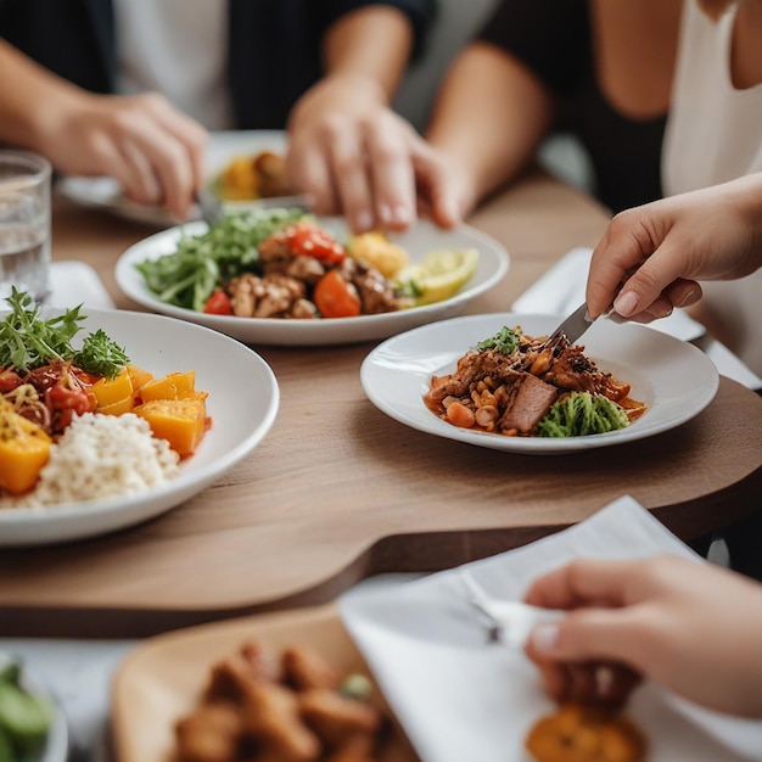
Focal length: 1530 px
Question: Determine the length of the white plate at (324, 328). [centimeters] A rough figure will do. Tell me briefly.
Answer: Somewhere around 26 centimetres.

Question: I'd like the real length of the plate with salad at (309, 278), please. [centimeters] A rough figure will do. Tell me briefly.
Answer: Probably 28 centimetres.

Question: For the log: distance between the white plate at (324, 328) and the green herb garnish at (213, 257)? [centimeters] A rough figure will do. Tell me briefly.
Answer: It's about 14 centimetres.

